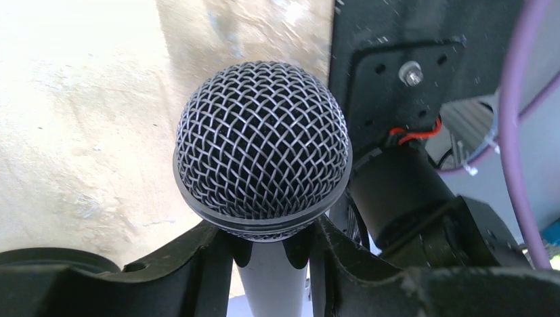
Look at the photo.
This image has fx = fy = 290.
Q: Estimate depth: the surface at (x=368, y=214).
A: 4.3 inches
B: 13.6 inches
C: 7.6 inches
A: C
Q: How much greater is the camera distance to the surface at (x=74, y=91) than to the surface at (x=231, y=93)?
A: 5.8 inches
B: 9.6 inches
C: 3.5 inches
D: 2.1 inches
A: D
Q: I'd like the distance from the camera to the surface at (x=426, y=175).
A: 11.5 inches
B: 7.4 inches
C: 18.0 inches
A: B
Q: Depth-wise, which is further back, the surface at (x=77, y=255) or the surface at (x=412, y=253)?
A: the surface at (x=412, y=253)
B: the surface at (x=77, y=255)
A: B
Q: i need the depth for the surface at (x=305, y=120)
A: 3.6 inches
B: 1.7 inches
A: A
